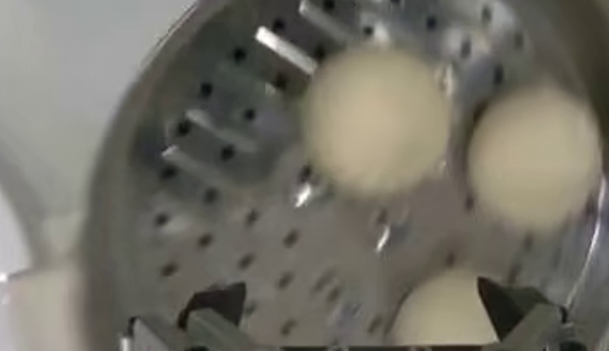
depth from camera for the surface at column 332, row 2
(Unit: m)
0.288 meters.
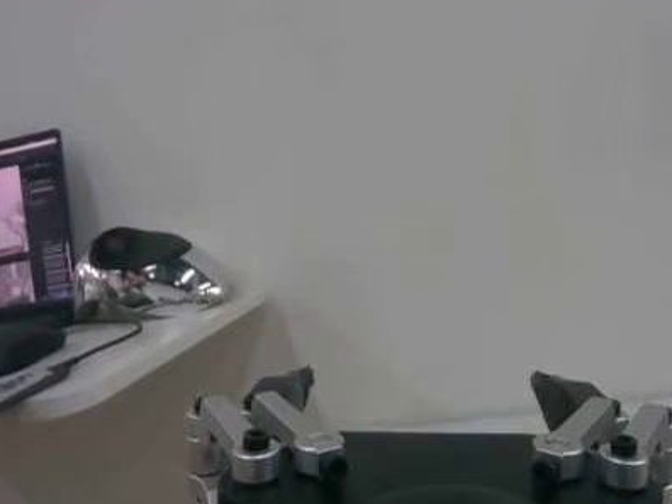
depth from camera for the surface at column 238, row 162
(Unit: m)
0.762 meters.
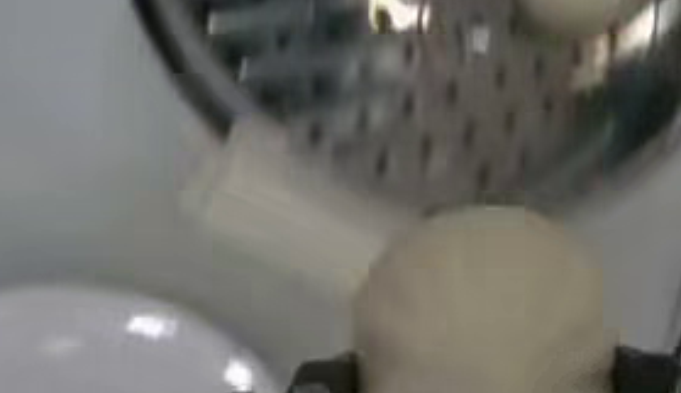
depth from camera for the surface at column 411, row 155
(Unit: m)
0.396 meters.
